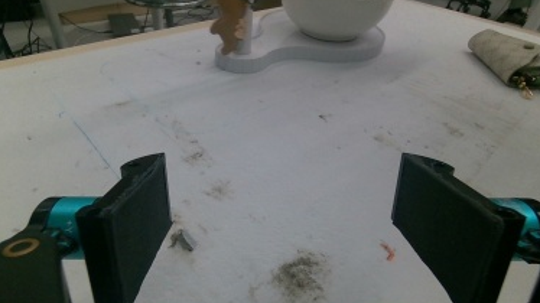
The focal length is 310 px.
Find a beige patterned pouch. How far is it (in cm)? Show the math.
Location: (510, 55)
Opposite edges: (500, 77), (534, 43)
Span in the image = √((534 − 500)² + (77 − 43)²) = 48 px
Actual span ≈ 5.7 cm
Distance = focal length × actual span ÷ span in the image = 310 × 5.7 ÷ 48 = 36.8 cm
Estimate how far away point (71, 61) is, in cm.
33.1
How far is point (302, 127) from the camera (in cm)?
26.5
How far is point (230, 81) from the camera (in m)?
0.319
